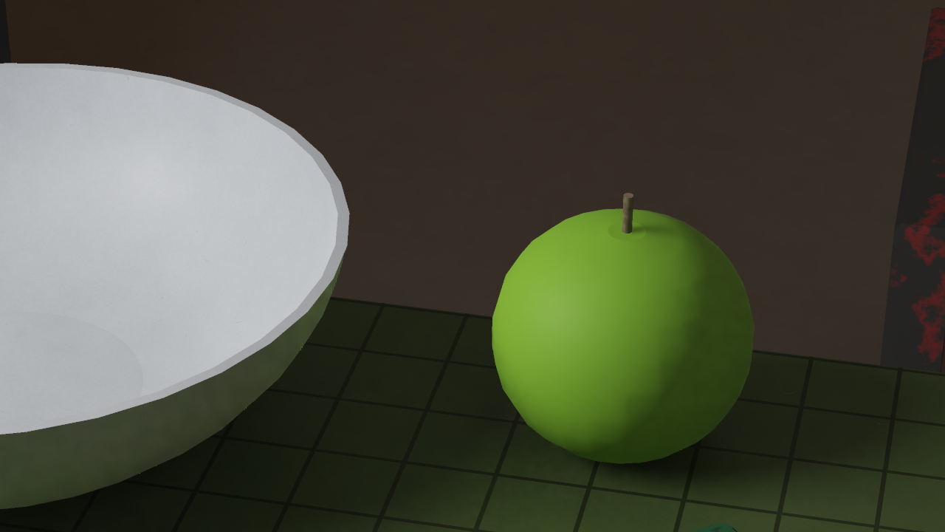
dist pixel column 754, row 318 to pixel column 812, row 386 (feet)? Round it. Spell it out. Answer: Five feet.
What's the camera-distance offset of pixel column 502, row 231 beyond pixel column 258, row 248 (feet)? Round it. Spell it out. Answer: Five feet.
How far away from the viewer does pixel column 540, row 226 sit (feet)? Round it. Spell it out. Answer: Eight feet.
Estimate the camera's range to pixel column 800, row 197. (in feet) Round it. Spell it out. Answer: Eight feet.
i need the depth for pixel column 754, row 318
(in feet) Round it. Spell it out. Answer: Seven feet.
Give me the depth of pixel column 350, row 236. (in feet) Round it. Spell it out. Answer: Eight feet.
